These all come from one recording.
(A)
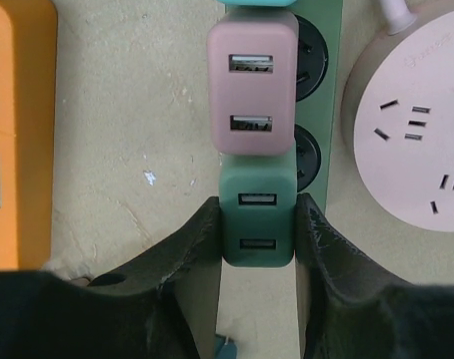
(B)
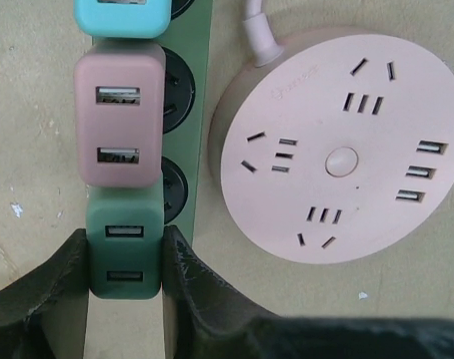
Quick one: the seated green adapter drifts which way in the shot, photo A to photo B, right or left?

left

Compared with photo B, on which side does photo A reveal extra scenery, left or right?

left

